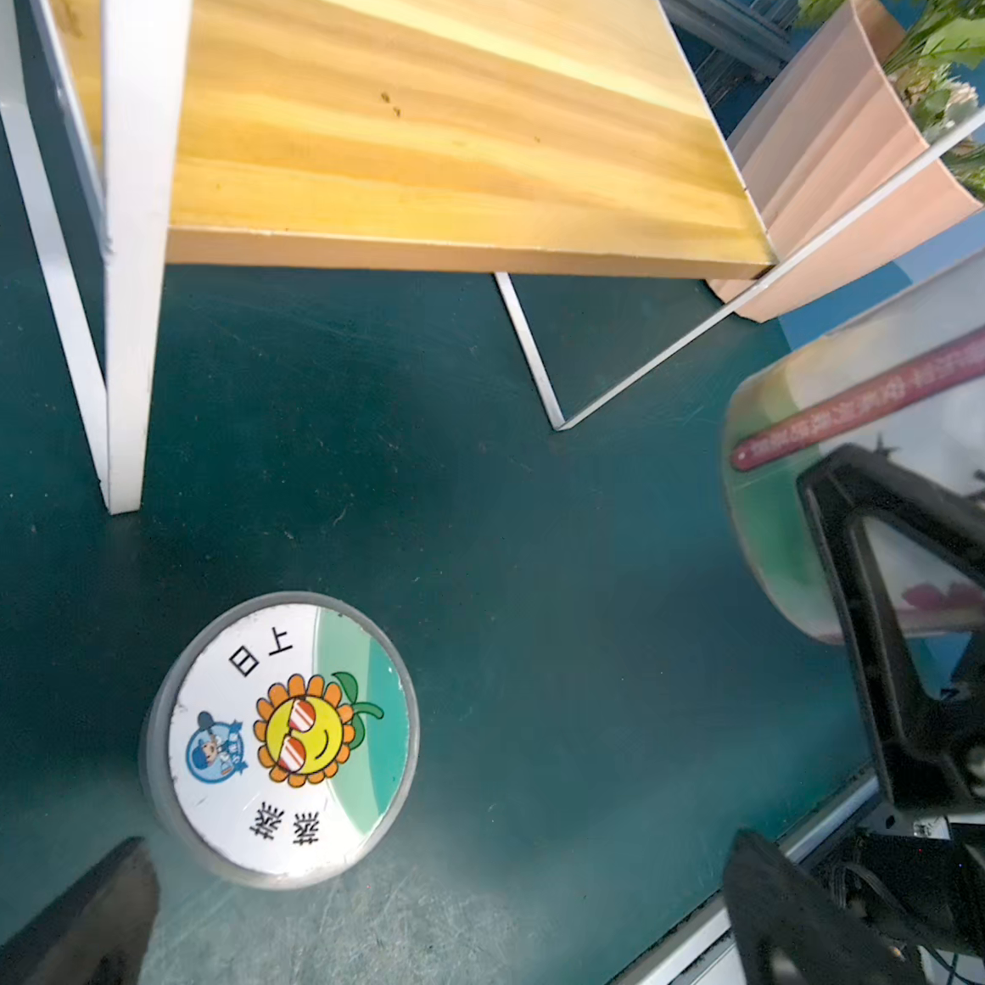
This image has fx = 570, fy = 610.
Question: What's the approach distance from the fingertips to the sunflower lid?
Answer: Roughly 5.6 cm.

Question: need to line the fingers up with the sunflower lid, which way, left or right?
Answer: Left.

